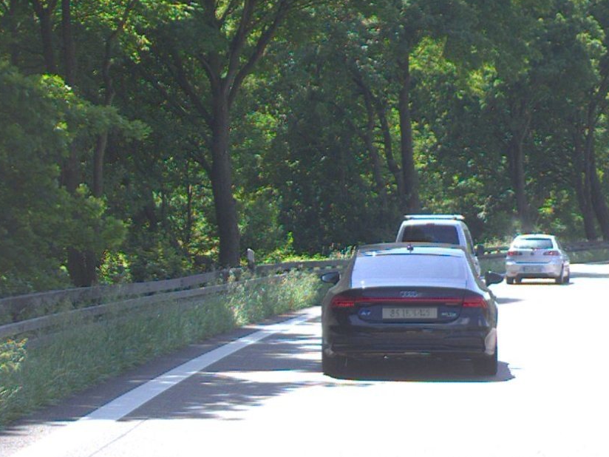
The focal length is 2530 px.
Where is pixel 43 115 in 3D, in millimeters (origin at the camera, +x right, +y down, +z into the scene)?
(-3466, -1494, 33841)

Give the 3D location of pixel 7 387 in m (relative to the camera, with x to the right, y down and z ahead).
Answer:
(-2.20, 1.16, 18.79)

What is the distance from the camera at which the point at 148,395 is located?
23.0m

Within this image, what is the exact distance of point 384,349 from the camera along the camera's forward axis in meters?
25.6

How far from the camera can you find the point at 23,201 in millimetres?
35436

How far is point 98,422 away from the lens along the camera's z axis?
65.4 feet

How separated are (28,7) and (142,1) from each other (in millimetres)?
6422

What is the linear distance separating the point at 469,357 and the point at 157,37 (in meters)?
30.6

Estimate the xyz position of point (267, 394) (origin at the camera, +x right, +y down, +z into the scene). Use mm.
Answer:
(-345, 1509, 23227)

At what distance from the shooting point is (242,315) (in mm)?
38132

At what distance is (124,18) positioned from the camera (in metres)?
54.6

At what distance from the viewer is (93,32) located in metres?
49.3

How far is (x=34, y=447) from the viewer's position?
17.6 m

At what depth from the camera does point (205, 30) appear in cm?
5799
